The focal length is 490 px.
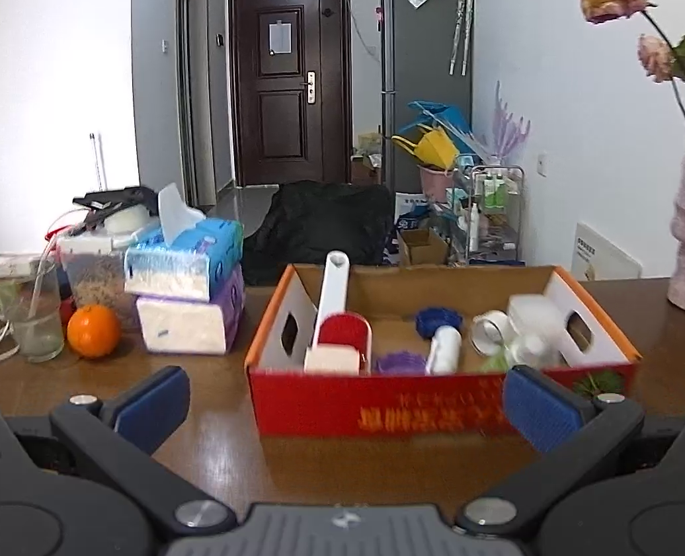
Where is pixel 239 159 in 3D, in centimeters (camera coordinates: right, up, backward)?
(-102.7, 116.3, -472.6)

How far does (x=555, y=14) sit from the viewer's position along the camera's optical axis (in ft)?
5.037

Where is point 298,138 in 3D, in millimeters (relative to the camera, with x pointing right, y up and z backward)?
(-429, 1346, -4647)

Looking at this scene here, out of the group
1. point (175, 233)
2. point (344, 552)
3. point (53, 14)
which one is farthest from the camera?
point (53, 14)

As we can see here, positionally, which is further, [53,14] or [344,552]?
[53,14]

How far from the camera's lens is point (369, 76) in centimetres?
440.9

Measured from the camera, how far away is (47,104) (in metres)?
2.423

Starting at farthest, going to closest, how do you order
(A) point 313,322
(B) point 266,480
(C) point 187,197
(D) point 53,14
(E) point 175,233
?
(C) point 187,197, (D) point 53,14, (A) point 313,322, (E) point 175,233, (B) point 266,480

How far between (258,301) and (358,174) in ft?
12.908

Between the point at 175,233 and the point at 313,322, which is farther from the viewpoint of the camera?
the point at 313,322

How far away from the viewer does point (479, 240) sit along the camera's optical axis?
2152 mm

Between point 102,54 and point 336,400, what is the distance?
2.728m

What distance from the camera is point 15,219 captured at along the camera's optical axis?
8.805 ft

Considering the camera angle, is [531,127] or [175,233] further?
[531,127]

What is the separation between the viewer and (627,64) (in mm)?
1109

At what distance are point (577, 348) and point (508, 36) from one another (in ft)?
6.970

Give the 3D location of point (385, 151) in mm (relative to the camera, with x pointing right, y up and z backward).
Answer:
(280, 815, -3122)

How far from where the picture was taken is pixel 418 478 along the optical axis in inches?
13.96

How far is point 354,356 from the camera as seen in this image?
391 millimetres

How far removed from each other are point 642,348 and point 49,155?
3.043m

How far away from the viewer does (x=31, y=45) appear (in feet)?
7.495

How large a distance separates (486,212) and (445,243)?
40.0 cm

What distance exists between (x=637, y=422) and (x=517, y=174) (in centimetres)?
209.7
